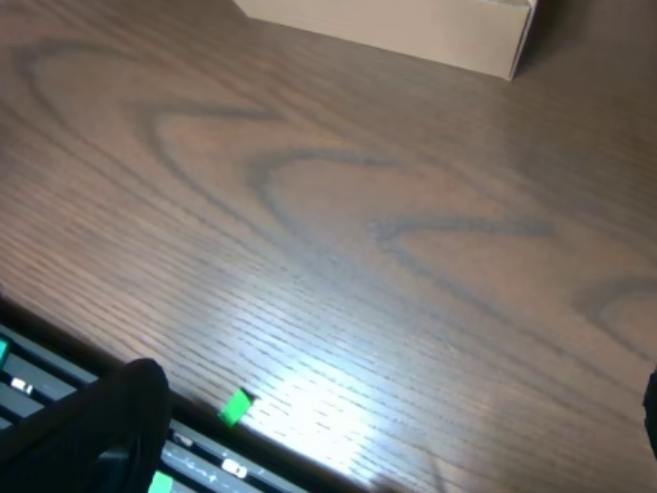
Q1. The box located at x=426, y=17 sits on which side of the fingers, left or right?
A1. The box located at x=426, y=17? right.

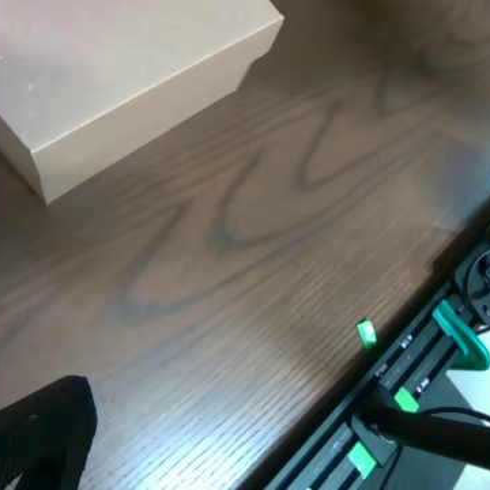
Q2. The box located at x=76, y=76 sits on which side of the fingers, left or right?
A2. The box located at x=76, y=76? left.

